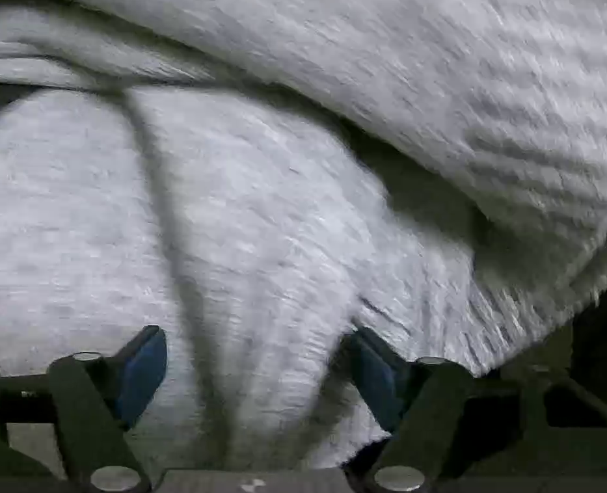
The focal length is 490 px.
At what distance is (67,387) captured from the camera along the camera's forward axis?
9.1 cm

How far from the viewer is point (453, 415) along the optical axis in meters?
0.087

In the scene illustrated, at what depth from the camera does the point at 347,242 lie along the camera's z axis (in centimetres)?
15.9

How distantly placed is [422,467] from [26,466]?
6.4 cm

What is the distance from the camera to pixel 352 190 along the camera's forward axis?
16.4 centimetres

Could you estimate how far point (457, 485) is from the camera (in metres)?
0.065

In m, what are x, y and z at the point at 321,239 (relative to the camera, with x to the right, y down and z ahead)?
(0.006, -0.002, 0.157)

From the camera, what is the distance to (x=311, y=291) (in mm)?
153

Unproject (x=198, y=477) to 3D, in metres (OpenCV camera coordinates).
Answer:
(-0.016, 0.036, 0.067)

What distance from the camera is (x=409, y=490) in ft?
0.214

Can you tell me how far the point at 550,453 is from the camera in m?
0.070

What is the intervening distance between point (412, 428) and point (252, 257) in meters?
0.085

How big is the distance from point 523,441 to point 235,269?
10.3 centimetres
